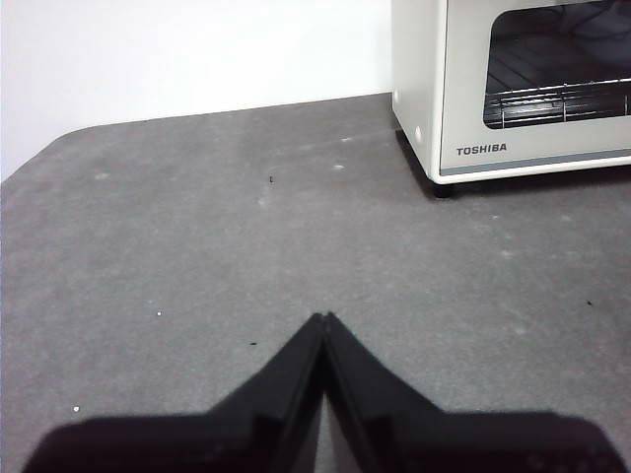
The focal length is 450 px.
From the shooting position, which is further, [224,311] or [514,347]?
[224,311]

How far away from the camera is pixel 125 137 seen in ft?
2.119

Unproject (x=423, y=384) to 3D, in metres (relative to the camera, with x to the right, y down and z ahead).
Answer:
(0.056, 0.082, 0.249)

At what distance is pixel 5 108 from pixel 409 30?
619 mm

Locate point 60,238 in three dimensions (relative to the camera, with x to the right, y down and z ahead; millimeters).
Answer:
(-246, 2, 423)

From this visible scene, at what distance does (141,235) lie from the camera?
1.356 ft

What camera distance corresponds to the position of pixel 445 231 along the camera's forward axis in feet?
1.224

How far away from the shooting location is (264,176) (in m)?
0.492

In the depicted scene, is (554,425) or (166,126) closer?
(554,425)

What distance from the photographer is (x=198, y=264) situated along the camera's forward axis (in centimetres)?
36.7

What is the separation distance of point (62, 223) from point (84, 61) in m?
0.325

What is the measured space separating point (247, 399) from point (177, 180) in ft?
1.503

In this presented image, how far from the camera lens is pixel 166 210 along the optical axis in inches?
17.70

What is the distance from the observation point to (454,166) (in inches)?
15.13

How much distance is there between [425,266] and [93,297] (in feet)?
0.831

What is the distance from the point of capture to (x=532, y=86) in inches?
13.64

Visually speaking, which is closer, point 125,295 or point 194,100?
point 125,295

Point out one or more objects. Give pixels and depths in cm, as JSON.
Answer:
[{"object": "oven", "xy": [513, 89], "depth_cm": 34.7}]
